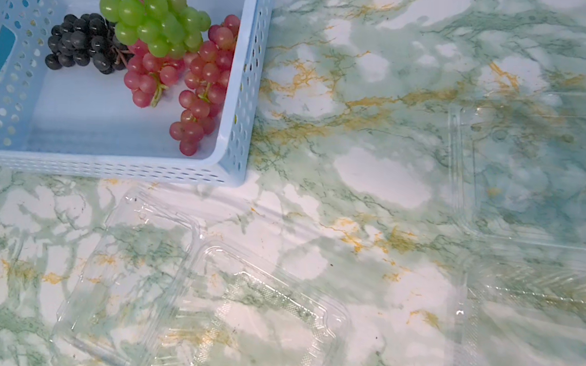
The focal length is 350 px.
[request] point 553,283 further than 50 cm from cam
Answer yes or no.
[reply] No
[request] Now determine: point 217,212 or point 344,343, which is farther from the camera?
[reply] Point 217,212
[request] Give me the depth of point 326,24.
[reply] Approx. 37.7 cm
